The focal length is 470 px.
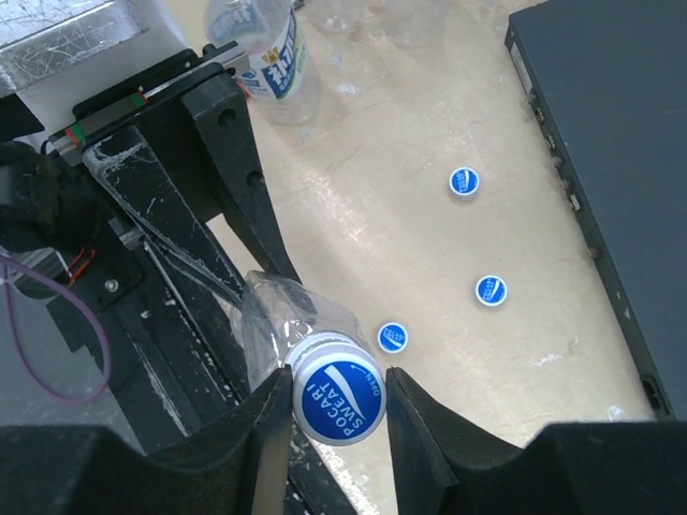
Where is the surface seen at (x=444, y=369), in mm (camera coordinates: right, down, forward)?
(98, 108, 447)

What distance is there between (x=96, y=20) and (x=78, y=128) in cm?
5.7

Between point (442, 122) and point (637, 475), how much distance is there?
0.488m

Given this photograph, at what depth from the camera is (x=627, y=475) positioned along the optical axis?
0.104ft

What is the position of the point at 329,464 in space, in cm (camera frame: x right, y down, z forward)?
(-1.4, 20.3, 45.3)

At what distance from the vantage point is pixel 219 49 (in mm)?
189

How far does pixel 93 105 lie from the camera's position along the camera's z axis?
16.8cm

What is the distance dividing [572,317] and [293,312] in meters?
0.348

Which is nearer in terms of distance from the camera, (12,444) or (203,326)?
(12,444)

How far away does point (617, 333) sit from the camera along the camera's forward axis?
42.5 centimetres

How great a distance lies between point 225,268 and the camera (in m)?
0.209

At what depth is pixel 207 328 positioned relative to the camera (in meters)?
0.500

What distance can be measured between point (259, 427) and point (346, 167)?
429 millimetres

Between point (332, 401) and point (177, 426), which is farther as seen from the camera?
point (177, 426)

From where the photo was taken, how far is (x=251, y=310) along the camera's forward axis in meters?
0.194

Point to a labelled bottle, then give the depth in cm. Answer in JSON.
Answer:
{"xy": [276, 48], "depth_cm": 38.3}

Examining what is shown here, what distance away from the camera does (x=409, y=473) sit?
0.101m

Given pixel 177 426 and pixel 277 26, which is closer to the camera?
pixel 277 26
